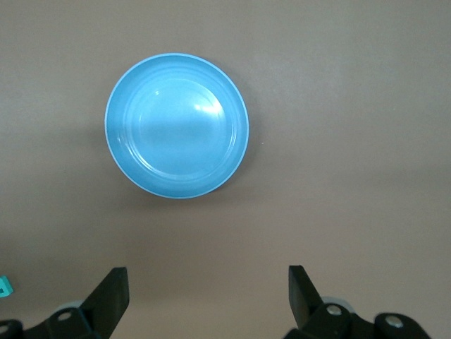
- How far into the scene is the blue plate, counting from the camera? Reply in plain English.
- I'd say 0.392 m.
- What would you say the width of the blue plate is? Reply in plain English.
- I'd put it at 0.196 m.
